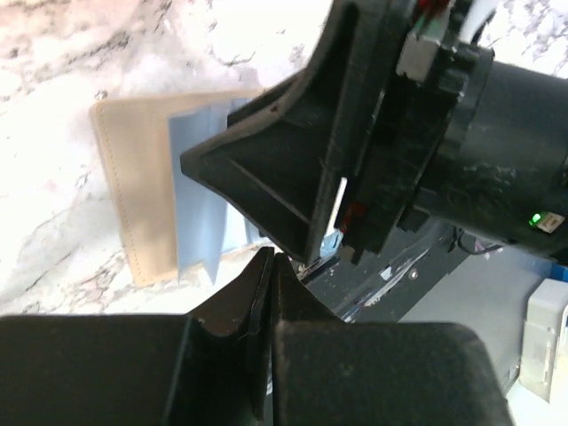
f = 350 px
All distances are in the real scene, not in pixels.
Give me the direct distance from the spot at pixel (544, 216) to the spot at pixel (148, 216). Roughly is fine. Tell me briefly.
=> approx 18 centimeters
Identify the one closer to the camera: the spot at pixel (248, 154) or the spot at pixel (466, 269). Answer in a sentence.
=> The spot at pixel (248, 154) is nearer the lens.
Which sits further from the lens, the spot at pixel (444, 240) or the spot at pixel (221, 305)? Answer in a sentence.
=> The spot at pixel (444, 240) is more distant.
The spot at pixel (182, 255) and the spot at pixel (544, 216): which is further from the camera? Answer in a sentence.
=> That's the spot at pixel (182, 255).
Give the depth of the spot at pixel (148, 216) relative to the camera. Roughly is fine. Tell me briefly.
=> Roughly 20 centimeters.
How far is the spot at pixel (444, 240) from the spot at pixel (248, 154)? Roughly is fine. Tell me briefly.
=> Approximately 34 centimeters.
